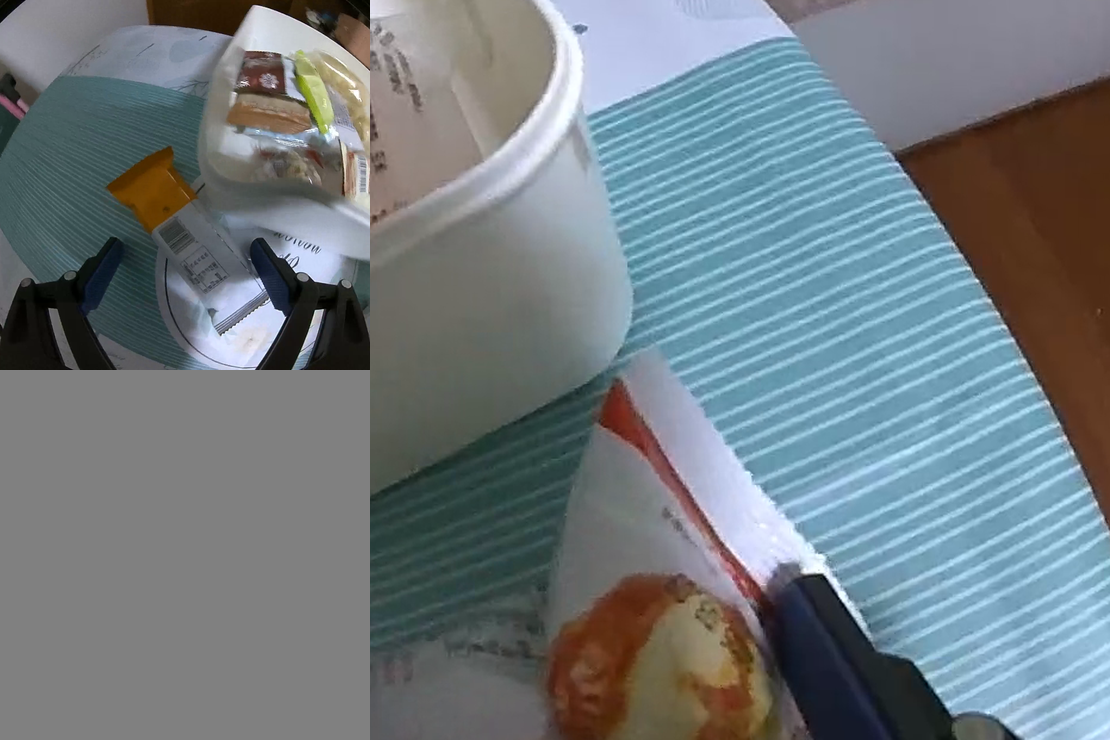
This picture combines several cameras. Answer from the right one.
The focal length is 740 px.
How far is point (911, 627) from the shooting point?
0.483 ft

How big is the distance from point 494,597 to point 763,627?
0.237 feet

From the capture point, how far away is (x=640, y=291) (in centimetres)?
17.7

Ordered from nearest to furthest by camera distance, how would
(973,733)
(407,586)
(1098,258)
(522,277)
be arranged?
1. (973,733)
2. (522,277)
3. (407,586)
4. (1098,258)

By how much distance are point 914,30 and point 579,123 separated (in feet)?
2.511

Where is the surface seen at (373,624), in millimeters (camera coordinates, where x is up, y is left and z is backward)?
(-61, 84, -149)

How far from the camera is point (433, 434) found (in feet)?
0.472

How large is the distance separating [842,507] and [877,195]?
79 millimetres

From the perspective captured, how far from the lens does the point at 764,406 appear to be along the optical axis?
0.542 feet

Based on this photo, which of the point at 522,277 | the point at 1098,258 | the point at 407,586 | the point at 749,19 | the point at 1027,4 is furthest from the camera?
the point at 1098,258

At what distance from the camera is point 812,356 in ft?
0.554

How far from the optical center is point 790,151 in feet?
0.619

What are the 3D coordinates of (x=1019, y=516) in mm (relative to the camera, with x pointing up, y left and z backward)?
(-31, -65, -154)

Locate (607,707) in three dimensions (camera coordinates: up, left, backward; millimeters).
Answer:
(-49, 17, -96)

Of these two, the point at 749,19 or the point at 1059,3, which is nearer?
the point at 749,19

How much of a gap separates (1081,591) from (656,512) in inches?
4.01

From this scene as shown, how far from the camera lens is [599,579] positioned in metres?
0.108

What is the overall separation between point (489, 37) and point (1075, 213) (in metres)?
0.926

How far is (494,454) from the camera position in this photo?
0.163 m

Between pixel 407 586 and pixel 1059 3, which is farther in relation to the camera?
pixel 1059 3

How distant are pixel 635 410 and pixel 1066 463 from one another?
10.2 cm

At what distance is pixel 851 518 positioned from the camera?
156 millimetres

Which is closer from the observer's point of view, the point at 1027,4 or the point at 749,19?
the point at 749,19
